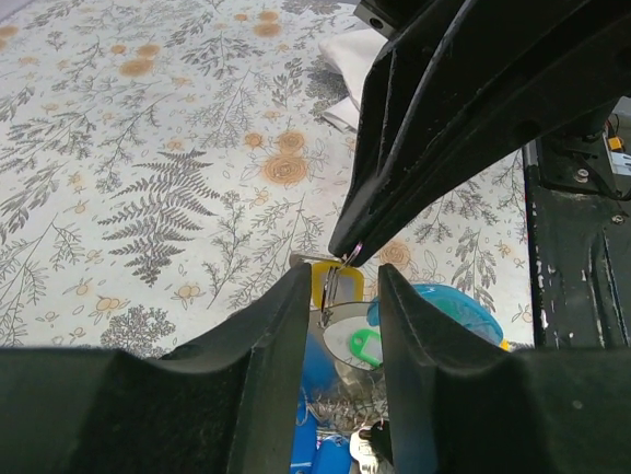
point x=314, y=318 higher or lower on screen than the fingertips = Lower
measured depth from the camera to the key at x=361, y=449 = 26 cm
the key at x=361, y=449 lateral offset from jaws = Right 1 cm
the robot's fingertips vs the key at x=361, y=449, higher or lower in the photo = Higher
